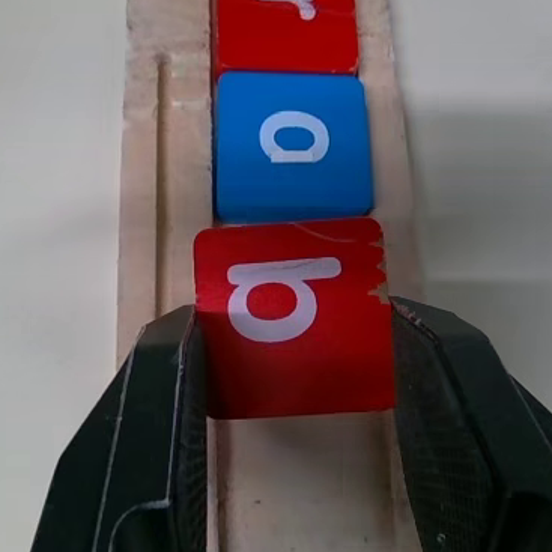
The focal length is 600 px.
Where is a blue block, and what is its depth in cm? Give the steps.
Location: (292, 134)
Edge pixels: (215, 147), (369, 147)
Size in pixels = 369 − 215 = 154 px
True size ≈ 3.3 cm
Distance = focal length × true size ÷ size in pixels = 600 × 3.3 ÷ 154 = 12.9 cm
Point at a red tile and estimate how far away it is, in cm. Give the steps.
Location: (292, 295)
Edge pixels: (287, 224), (300, 413)
Size in pixels = √((300 − 287)² + (413 − 224)²) = 189 px
True size ≈ 3.2 cm
Distance = focal length × true size ÷ size in pixels = 600 × 3.2 ÷ 189 = 10.2 cm
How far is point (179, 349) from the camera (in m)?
0.080
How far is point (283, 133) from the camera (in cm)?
12.7
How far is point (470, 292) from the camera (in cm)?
13.1
